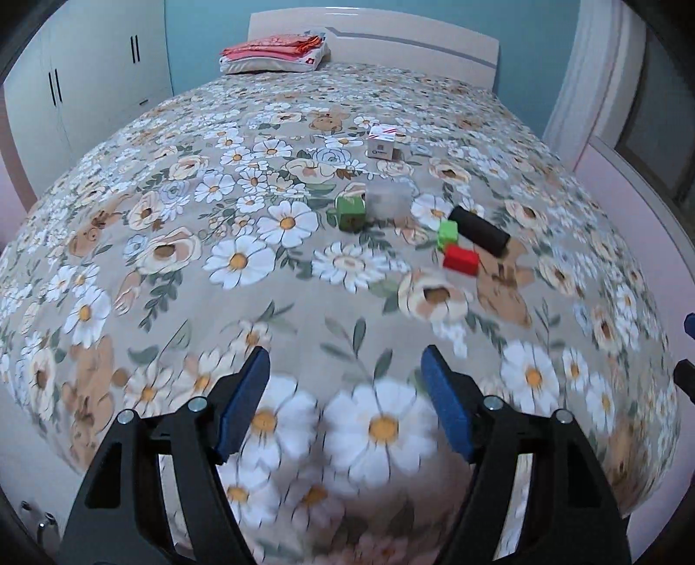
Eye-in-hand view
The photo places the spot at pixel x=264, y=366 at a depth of 11.3 cm.
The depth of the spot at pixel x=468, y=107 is 89.6 cm.
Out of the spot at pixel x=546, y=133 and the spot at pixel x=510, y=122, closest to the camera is the spot at pixel x=510, y=122.
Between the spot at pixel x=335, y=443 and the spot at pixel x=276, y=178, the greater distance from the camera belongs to the spot at pixel x=276, y=178.
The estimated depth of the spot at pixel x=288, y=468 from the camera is 15.2 cm.
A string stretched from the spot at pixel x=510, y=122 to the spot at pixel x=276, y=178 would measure 113.3 cm.
